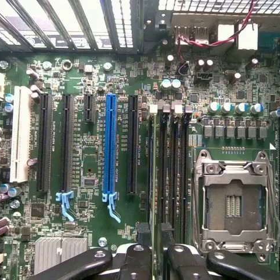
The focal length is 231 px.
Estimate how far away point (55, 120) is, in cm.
21.9
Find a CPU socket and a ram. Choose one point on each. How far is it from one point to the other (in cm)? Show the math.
CPU socket: pixel (234, 201), depth: about 21.5 cm
Ram: pixel (152, 174), depth: about 21.2 cm
Difference across the image: about 8.2 cm
Depth difference = 21.5 - 21.2 = 0.3 cm
Straight-line distance = sqrt(difference across the image^2 + depth difference^2) = sqrt(8.2^2 + 0.3^2) = 8.2 cm
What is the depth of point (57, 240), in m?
0.206
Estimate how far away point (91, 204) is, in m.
0.215
